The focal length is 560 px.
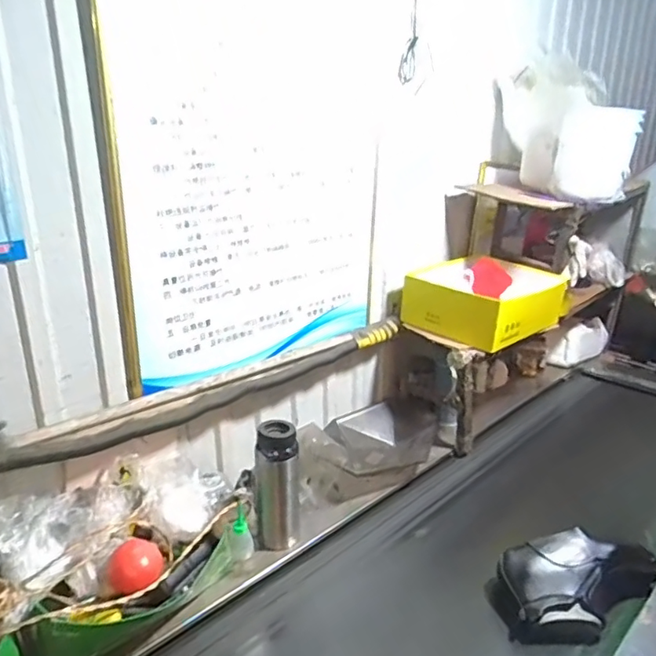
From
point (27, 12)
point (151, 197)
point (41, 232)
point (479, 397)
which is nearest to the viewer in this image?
point (27, 12)

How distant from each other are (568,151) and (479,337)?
53.1 cm

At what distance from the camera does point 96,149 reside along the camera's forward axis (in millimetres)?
782

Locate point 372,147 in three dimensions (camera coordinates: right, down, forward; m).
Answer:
(0.093, -0.377, 1.164)

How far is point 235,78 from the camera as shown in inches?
34.98

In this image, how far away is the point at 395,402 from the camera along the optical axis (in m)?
1.400

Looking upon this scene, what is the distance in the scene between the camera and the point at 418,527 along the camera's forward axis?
3.685ft

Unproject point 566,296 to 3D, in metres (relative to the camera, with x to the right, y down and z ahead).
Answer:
(0.605, -0.080, 1.407)

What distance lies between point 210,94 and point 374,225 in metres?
0.502

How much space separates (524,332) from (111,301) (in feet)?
2.801

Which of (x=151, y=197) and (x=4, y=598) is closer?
(x=4, y=598)

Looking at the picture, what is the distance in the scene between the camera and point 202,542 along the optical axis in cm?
89.3

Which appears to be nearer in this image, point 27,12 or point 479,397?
point 27,12

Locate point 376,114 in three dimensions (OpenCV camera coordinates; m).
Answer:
(0.100, -0.444, 1.154)

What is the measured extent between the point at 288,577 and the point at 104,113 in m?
0.867

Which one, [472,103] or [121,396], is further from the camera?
[472,103]

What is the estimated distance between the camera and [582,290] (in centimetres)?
144.8

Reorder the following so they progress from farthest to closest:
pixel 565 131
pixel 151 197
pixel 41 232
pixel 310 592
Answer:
pixel 565 131 → pixel 310 592 → pixel 151 197 → pixel 41 232

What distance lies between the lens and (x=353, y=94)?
109.6 centimetres

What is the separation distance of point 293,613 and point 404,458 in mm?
416

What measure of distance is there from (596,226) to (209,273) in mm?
1181

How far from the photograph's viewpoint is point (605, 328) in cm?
167.2

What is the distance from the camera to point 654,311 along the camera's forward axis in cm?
159.7
